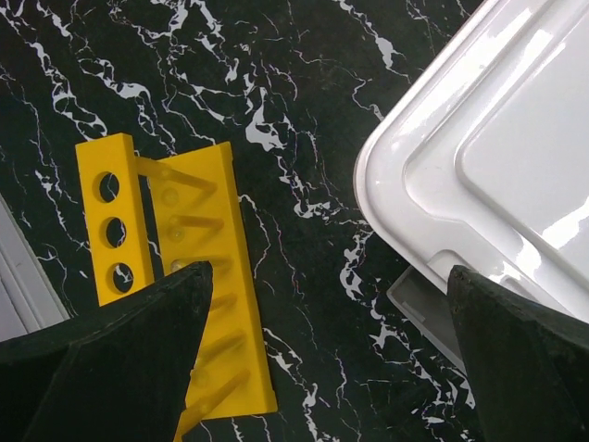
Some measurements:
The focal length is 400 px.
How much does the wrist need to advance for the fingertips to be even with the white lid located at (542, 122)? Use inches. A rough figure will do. Approximately 2in.
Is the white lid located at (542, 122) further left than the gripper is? Nope.
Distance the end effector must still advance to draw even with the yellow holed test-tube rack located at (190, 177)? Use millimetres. Approximately 139mm.
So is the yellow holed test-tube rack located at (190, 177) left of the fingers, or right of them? Left.
